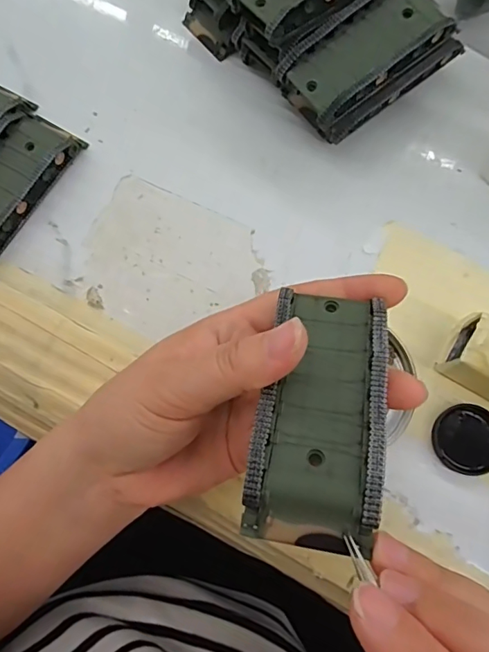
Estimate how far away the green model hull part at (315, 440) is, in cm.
17.5
